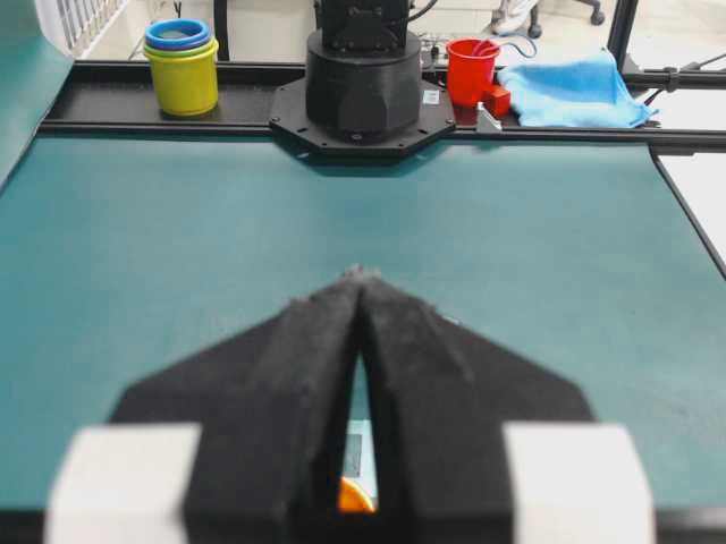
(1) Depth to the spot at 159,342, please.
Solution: 53.4 centimeters.
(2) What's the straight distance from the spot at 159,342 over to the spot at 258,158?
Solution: 31.4 centimeters.
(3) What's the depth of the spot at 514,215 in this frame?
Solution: 69.9 centimeters.
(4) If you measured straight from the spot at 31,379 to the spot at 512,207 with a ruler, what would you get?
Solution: 45.7 centimeters.
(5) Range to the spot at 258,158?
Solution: 79.1 centimeters.
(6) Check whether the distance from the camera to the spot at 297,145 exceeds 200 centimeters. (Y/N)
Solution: N.
